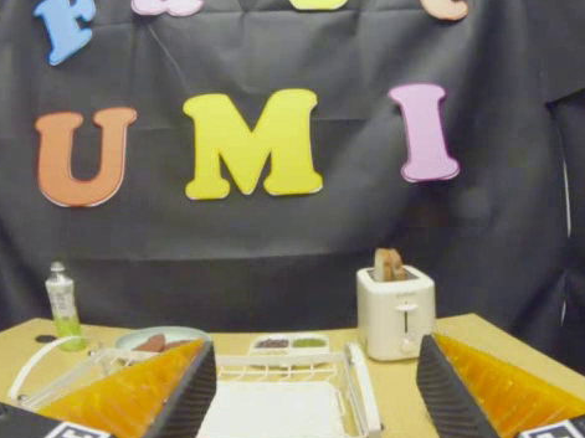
<question>Kindly provide the distance between the white toaster at column 395, row 312 and the white dish rack at column 365, row 407. (in millimetres) Roughly is fine.</question>
<answer>~334 mm</answer>
<question>Find the depth of the white toaster at column 395, row 312. (in millimetres) Roughly is fine.</question>
<answer>~650 mm</answer>
<question>is the white dish rack at column 365, row 407 more distant from the lens than the surface at column 189, row 70
True or false?</question>
<answer>false</answer>
<question>i need the depth for the surface at column 203, row 3
(in millimetres) Roughly is fine.</question>
<answer>~994 mm</answer>
<question>What is the distance between the camera and the surface at column 527, row 235 (millimetres)? Roughly is fine.</question>
<answer>~981 mm</answer>
<question>Distance of the surface at column 329, row 116 from camera < 2000 mm? True or false?</question>
<answer>true</answer>
<question>Please tell me the depth of the surface at column 513, row 293 as seen from the camera. (in millimetres) Roughly is fine.</question>
<answer>~981 mm</answer>
